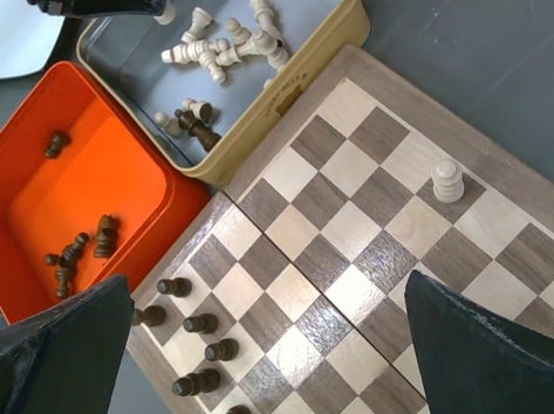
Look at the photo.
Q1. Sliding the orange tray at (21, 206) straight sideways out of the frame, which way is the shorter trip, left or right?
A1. left

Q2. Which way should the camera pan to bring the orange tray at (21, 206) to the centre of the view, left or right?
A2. left

